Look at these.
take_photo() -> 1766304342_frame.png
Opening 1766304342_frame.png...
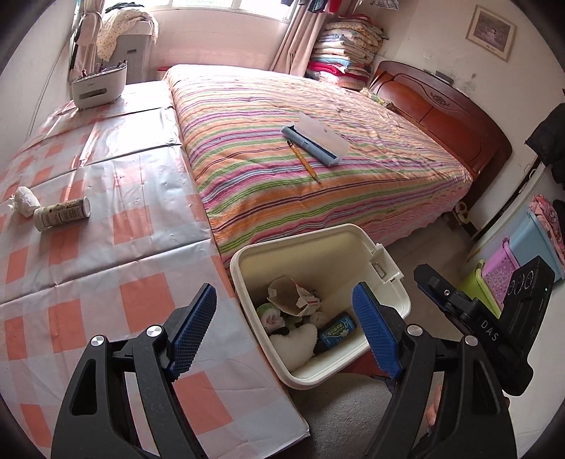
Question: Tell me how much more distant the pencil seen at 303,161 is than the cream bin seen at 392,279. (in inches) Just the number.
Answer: 5.0

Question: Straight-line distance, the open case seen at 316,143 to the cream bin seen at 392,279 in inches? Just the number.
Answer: 13.2

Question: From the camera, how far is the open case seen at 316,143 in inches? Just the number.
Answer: 18.3

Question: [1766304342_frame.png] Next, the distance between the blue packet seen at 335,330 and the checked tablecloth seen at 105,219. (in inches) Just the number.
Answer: 15.6

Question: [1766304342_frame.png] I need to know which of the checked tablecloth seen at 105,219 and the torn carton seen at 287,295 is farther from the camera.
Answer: torn carton

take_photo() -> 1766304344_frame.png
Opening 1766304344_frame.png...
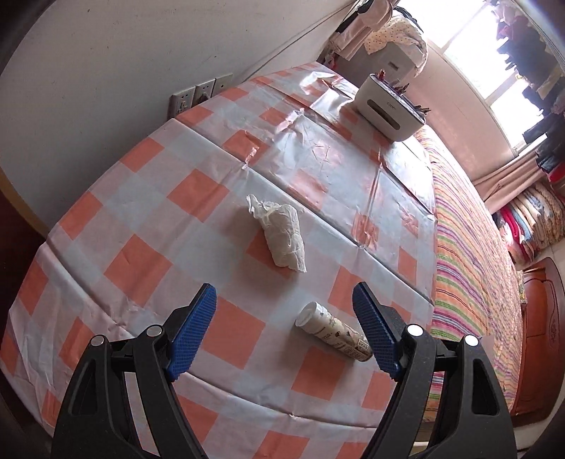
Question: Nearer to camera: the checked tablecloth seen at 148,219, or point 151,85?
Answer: checked tablecloth seen at 148,219

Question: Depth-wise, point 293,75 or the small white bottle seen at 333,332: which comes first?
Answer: small white bottle seen at 333,332

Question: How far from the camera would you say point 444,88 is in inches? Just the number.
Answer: 56.1

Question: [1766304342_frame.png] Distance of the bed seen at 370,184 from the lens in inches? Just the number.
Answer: 18.8

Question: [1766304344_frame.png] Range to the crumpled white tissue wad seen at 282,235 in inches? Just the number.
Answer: 9.0

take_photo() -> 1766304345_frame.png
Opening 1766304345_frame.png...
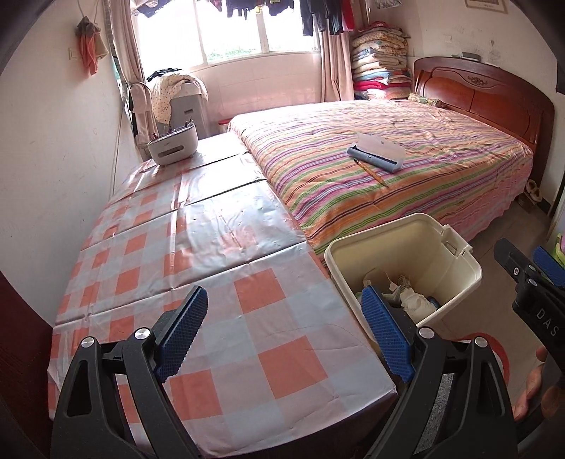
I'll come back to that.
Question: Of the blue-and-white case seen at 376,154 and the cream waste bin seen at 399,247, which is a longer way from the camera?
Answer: blue-and-white case

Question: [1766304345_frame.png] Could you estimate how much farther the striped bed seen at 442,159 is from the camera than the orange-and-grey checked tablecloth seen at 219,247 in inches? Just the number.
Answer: 6.5

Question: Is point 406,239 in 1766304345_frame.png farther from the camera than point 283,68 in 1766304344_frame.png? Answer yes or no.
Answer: No

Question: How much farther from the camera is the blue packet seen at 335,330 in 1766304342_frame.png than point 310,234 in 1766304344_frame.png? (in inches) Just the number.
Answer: 2.2

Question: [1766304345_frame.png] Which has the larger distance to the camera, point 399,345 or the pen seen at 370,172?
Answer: pen seen at 370,172

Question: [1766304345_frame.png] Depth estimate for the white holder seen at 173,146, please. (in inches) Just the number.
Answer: 28.2

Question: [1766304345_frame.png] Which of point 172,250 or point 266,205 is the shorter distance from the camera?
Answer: point 172,250

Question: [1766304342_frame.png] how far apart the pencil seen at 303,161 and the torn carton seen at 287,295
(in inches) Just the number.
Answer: 10.2

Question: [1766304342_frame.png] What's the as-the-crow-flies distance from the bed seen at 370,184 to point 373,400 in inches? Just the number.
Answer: 17.4

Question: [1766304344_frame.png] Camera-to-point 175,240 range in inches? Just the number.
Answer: 8.2

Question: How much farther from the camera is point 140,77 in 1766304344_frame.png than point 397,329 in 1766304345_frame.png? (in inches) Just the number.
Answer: 8.6

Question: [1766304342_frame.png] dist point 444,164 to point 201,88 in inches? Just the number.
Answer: 53.8

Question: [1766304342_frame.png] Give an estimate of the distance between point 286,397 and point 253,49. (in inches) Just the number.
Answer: 119.4

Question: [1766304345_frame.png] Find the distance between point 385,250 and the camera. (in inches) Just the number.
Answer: 13.6

